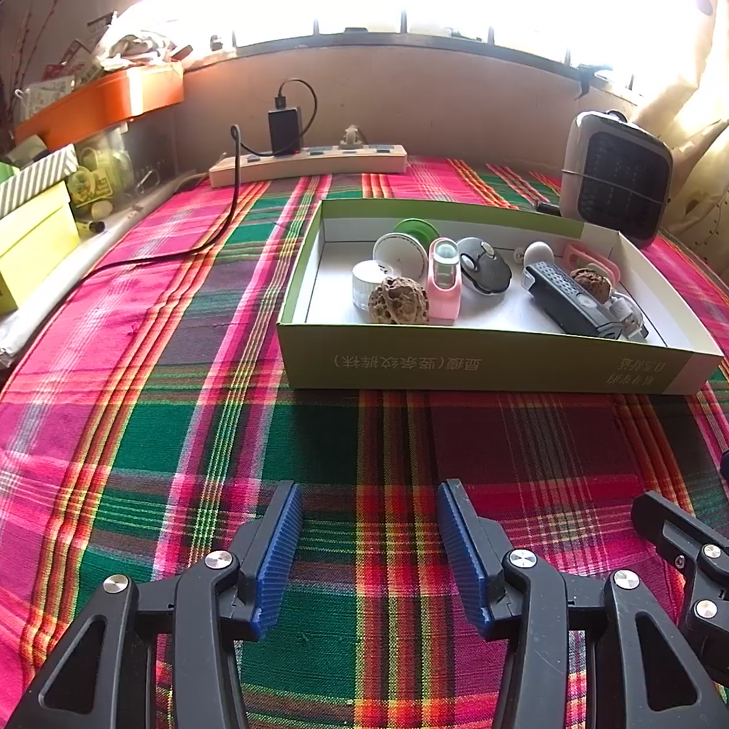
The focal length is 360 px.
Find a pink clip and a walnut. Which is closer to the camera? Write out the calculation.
Pink clip: pixel (575, 255), depth ≈ 21.9 cm
Walnut: pixel (399, 300), depth ≈ 15.5 cm
Depths: 15.5 < 21.9
Answer: walnut
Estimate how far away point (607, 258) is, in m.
0.235
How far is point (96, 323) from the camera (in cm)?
19.7
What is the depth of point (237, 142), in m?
0.210
